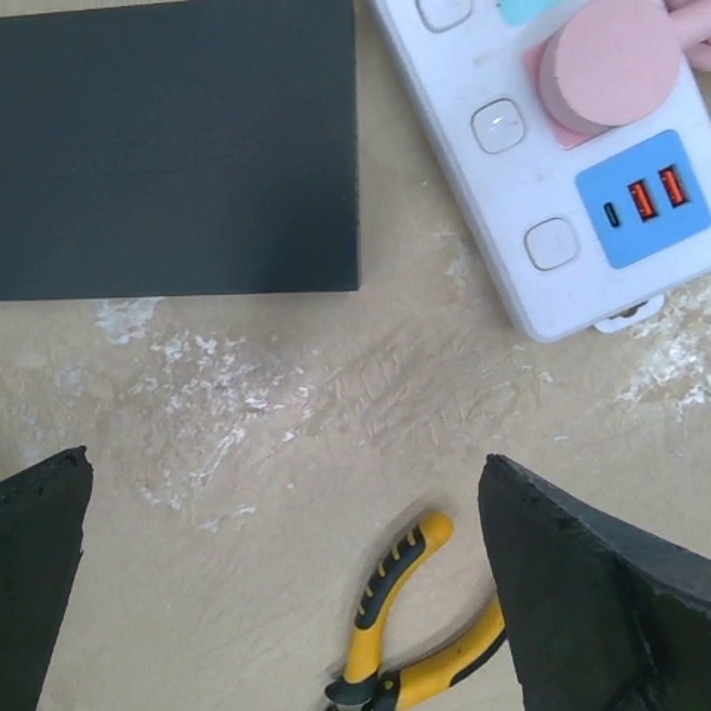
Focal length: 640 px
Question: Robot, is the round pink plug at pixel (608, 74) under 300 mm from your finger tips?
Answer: Yes.

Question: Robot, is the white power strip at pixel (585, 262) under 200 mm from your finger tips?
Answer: Yes.

